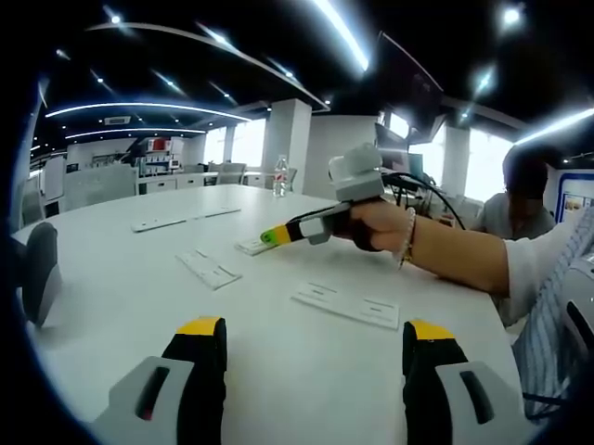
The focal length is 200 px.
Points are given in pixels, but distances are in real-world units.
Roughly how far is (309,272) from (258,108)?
17.954 feet

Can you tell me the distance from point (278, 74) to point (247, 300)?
135.85 inches

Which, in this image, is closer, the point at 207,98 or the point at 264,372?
the point at 264,372

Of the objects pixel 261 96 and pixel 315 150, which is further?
pixel 315 150

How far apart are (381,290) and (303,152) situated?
4.48 meters

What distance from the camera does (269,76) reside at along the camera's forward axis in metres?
2.79

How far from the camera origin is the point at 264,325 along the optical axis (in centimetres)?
14.3

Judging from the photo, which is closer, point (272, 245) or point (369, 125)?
point (272, 245)

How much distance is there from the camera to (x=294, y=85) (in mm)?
2880

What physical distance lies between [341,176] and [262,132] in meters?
5.63

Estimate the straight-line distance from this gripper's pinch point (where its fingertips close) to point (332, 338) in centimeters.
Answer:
4.4

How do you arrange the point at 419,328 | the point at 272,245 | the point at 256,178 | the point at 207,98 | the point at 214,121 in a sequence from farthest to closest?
1. the point at 214,121
2. the point at 207,98
3. the point at 256,178
4. the point at 272,245
5. the point at 419,328

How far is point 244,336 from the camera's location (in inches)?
5.02

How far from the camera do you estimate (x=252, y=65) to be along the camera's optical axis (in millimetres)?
2377

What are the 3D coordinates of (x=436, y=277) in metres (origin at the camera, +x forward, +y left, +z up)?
(0.239, -0.188, -0.073)

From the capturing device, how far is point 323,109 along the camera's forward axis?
13.732 feet

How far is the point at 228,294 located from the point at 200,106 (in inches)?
218.63

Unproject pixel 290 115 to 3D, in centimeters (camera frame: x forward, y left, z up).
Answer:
(378.0, 39.9, 247.3)

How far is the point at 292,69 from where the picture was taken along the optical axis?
2.47 metres

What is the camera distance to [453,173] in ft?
10.64

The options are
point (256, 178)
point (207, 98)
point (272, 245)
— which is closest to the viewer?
point (272, 245)

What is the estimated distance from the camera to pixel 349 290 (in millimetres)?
205

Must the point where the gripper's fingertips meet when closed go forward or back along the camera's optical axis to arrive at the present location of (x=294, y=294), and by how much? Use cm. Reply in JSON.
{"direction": "forward", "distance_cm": 6.7}

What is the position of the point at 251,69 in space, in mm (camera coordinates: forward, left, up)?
(2529, 1034, 2820)

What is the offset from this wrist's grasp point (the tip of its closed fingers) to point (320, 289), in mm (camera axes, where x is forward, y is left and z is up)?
(80, -15, -16)

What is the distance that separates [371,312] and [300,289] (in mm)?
78

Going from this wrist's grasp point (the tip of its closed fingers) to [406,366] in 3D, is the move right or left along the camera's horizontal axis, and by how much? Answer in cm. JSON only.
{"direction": "right", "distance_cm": 5.3}
